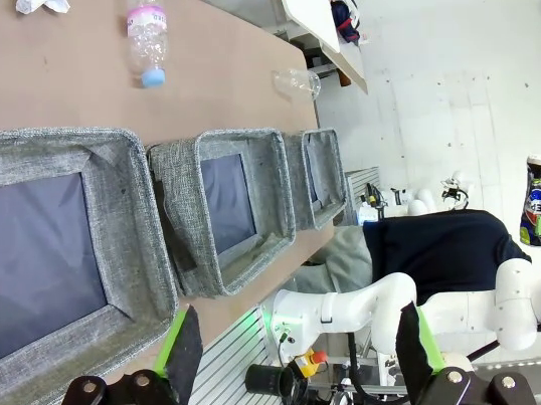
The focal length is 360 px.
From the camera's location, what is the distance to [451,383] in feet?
0.28

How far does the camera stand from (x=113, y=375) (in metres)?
0.38

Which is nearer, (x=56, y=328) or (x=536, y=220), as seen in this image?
(x=56, y=328)

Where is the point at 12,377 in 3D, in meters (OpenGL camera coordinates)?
(-0.249, -0.163, -0.257)

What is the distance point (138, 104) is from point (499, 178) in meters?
3.46

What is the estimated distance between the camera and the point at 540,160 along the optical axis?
1.180 ft

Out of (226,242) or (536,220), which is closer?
(536,220)

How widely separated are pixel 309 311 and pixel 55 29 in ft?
2.87

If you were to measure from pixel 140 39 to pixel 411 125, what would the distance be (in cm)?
330.8

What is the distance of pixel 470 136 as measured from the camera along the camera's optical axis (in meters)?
3.08

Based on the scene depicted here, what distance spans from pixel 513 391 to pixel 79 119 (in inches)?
17.84

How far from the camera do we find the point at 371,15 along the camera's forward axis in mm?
3253

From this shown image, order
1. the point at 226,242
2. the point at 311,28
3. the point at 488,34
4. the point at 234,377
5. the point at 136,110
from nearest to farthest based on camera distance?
1. the point at 136,110
2. the point at 226,242
3. the point at 234,377
4. the point at 311,28
5. the point at 488,34

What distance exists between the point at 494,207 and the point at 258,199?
320.3 centimetres

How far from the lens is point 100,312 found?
1.229 feet

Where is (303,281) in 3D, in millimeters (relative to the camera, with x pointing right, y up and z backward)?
(105, -254, -1150)

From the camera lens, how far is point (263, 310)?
973mm

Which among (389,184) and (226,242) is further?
(389,184)

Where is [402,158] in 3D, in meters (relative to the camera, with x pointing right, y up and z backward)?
(1.295, 0.445, -3.421)

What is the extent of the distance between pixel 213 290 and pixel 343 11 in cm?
237.6

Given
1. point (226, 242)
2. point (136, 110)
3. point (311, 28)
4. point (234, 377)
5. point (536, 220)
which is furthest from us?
point (311, 28)

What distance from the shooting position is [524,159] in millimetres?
2853

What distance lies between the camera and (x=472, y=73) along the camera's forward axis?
2.95m
